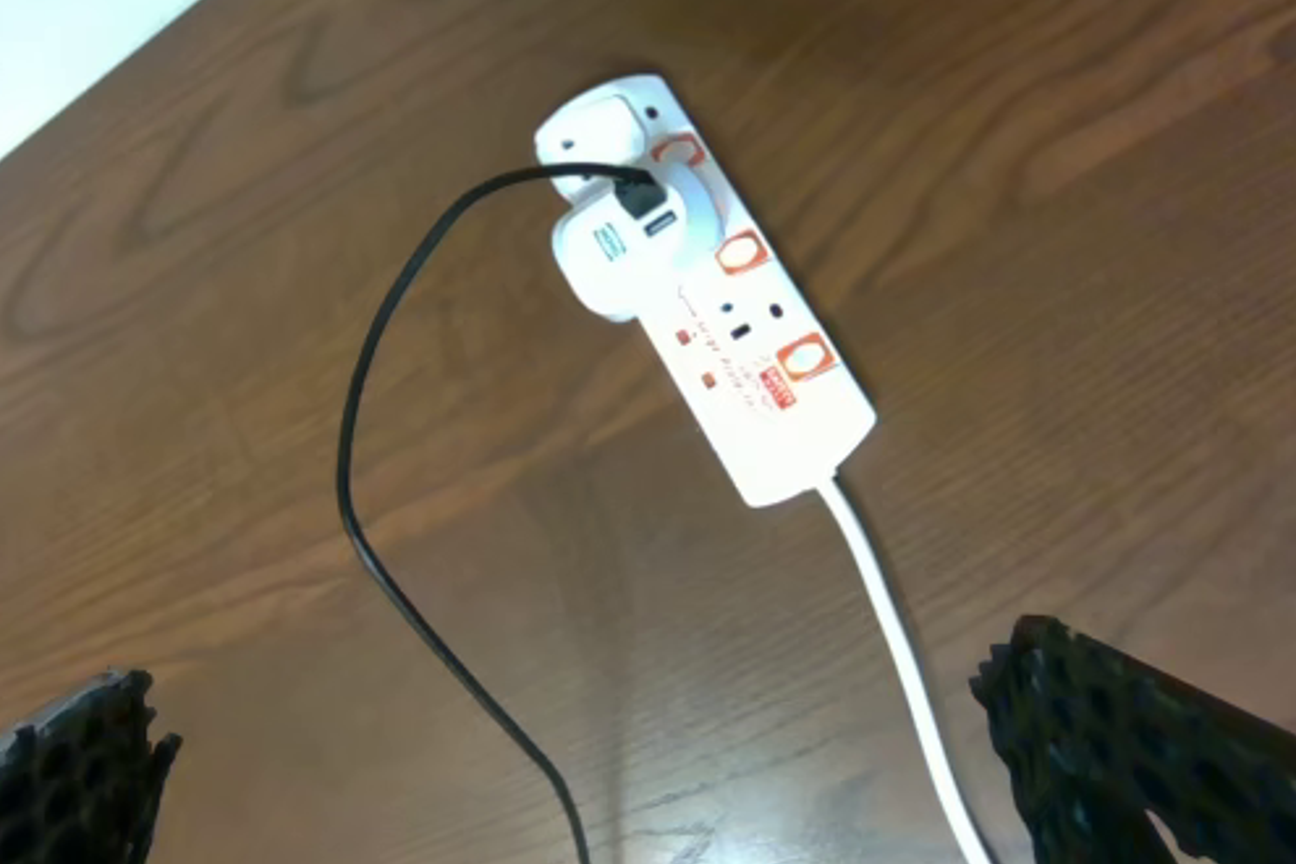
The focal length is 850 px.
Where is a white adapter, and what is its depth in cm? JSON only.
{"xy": [671, 265], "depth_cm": 35.1}
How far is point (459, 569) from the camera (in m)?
0.422
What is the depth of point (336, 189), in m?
0.460
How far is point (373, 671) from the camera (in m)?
0.433
